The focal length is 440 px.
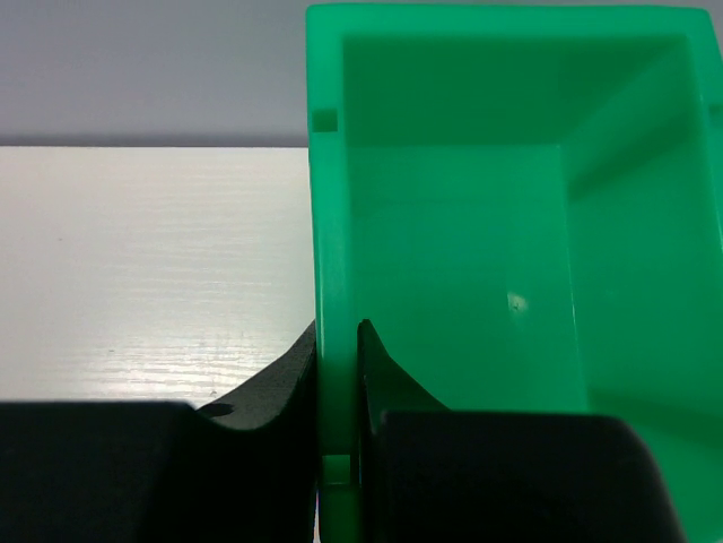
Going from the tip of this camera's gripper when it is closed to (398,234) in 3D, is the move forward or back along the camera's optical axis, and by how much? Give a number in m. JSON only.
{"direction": "forward", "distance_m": 0.047}

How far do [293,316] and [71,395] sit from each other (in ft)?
0.366

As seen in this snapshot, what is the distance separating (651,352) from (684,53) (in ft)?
0.324

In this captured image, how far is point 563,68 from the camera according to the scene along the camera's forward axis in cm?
14.9

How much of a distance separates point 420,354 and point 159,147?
17.8cm

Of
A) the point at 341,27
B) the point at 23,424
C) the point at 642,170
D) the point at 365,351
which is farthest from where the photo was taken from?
the point at 642,170

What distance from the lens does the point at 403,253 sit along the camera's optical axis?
196mm

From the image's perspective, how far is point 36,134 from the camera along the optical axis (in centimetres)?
23.3

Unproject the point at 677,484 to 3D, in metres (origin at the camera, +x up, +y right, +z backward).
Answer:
(-0.071, 0.108, -0.148)

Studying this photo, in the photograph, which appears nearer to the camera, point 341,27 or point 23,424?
point 23,424

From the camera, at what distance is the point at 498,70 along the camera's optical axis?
150 millimetres

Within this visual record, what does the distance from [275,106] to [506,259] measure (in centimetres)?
13.6

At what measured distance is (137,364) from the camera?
0.215 m

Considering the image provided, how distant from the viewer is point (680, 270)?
143mm

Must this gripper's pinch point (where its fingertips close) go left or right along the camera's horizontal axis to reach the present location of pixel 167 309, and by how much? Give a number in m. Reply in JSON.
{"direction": "left", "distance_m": 0.090}

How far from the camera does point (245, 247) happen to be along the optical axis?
23.0cm

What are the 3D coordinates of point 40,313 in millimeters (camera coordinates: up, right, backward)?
(-20, -158, -216)

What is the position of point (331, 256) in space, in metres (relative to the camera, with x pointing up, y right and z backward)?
(0.005, -0.007, -0.116)

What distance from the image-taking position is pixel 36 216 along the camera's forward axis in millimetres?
226

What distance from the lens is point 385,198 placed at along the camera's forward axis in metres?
0.197

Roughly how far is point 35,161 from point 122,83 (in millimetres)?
73

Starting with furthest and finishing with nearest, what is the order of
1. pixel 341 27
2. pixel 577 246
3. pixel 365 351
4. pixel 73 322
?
1. pixel 73 322
2. pixel 577 246
3. pixel 341 27
4. pixel 365 351

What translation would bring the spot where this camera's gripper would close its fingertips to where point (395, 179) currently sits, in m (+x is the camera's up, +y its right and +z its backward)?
(0.060, 0.022, -0.049)

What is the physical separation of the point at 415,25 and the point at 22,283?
0.720 feet

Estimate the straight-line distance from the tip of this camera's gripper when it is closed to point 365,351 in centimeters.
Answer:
4.0

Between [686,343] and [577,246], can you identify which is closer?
[686,343]

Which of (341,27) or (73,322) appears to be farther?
(73,322)
